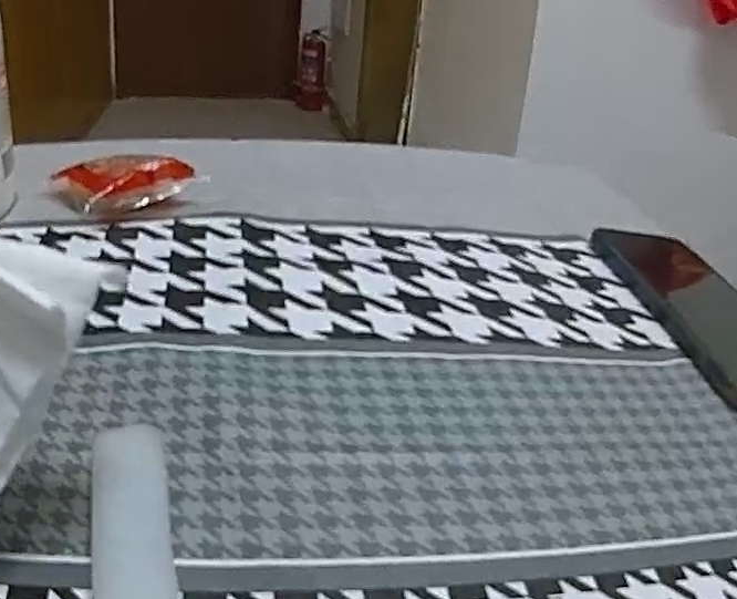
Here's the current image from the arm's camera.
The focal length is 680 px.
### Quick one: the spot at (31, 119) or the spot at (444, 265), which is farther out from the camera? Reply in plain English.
The spot at (31, 119) lies farther out.

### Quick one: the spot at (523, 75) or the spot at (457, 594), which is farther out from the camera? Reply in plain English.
The spot at (523, 75) lies farther out.

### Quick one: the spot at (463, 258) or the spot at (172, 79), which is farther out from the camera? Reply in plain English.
The spot at (172, 79) lies farther out.

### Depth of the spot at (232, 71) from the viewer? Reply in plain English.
It's 3.63 m away.

